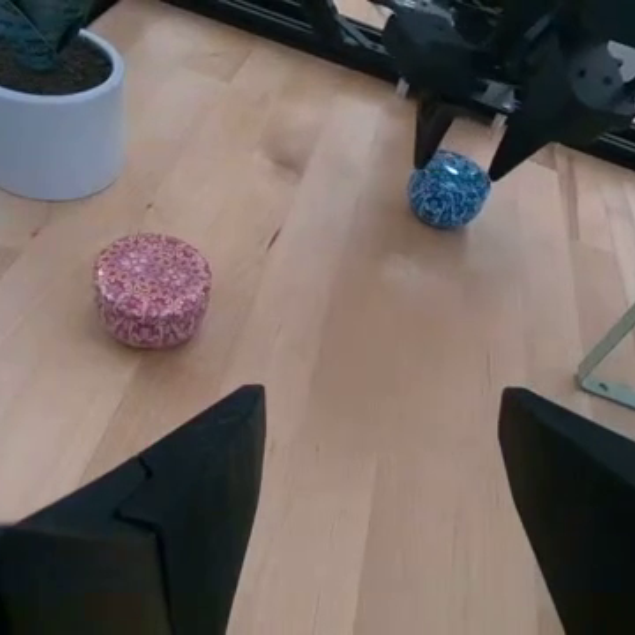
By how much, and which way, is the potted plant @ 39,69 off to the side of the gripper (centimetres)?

That's 18.8 cm left.

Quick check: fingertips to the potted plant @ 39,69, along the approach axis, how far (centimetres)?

Approximately 27.4 cm.

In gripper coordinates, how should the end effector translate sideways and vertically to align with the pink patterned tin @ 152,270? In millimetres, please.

Go 109 mm left and 31 mm down.

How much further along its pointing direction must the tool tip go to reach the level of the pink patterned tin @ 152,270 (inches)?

Still 7.9 in.

